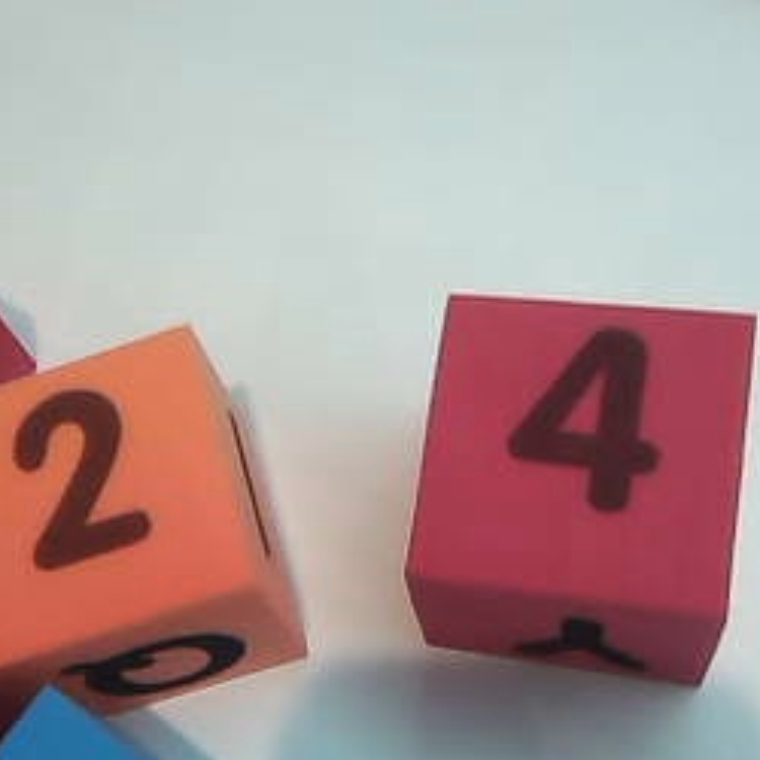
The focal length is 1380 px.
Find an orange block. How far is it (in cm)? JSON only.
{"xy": [114, 545], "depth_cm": 23.1}
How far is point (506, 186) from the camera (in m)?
0.296
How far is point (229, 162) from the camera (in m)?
0.313
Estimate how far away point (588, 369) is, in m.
0.225
